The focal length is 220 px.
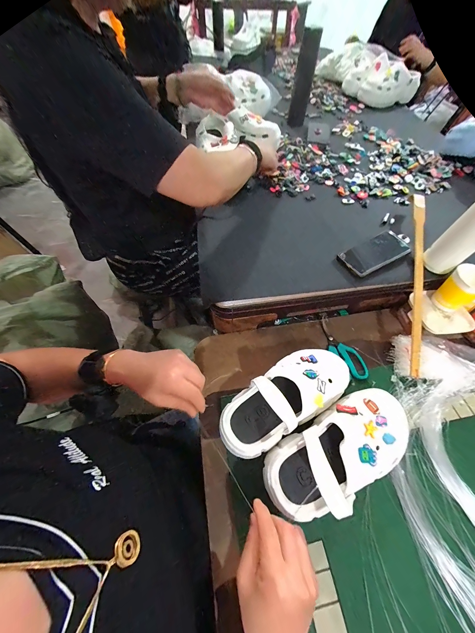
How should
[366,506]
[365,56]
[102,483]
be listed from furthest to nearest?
[365,56] → [366,506] → [102,483]

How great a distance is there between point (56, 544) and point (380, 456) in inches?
15.38

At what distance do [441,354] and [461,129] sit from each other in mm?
735

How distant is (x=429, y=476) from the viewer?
1.214ft

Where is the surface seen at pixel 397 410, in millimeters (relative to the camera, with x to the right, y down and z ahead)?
(263, 155, 366)

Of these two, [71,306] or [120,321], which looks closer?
[71,306]

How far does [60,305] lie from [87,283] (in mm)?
887

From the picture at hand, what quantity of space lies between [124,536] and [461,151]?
46.52 inches

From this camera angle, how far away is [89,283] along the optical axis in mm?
1295

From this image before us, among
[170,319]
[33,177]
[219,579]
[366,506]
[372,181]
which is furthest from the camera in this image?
[33,177]

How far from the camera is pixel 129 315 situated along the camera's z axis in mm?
1319

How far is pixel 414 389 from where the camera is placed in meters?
0.433

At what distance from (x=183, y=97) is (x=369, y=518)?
103.1cm

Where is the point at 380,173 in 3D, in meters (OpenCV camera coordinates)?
(0.440, -0.439, 0.684)

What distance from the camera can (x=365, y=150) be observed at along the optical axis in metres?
0.758

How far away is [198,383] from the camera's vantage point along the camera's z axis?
318 mm

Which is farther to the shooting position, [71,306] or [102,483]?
[71,306]

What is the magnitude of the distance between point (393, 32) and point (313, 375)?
2.065 metres

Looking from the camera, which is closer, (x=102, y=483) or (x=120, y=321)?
(x=102, y=483)

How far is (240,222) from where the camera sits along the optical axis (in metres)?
0.556

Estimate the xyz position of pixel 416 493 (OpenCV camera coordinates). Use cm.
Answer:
(29.0, 28.6, 36.0)

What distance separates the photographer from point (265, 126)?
676 millimetres

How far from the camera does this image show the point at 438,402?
0.417 metres
